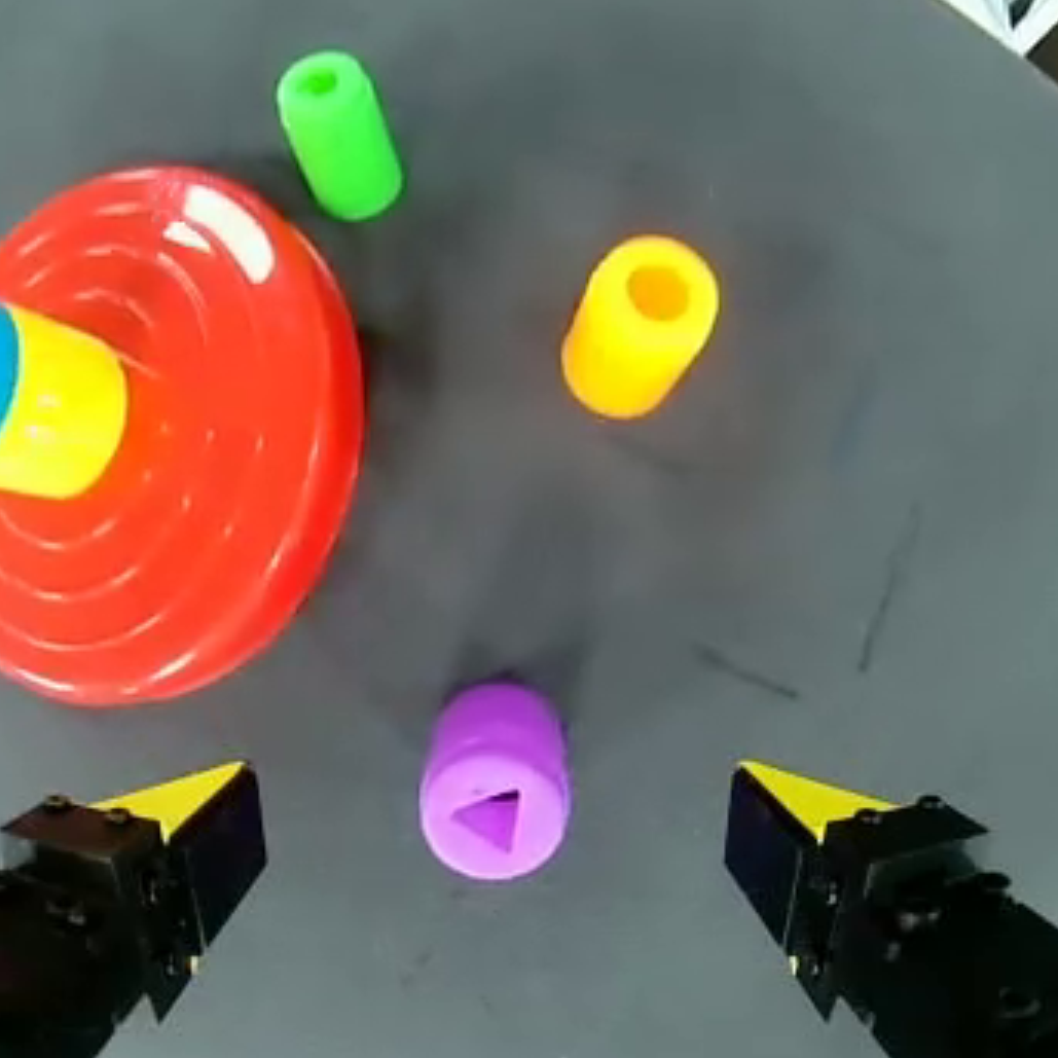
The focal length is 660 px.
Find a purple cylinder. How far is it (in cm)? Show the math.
Location: (498, 781)
Edges: (421, 781), (569, 781)
Size in the image = 569 − 421 = 148 px
Physical size ≈ 3.0 cm
Depth = focal length × physical size / size in the image = 660 × 3.0 / 148 = 13.4 cm
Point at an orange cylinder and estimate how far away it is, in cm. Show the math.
Location: (640, 325)
Edges: (582, 299), (698, 357)
Size in the image = √((698 − 582)² + (357 − 299)²) = 130 px
Physical size ≈ 2.7 cm
Depth = focal length × physical size / size in the image = 660 × 2.7 / 130 = 13.7 cm
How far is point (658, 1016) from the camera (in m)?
0.176
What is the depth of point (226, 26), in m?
0.177
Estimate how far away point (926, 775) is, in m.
0.176
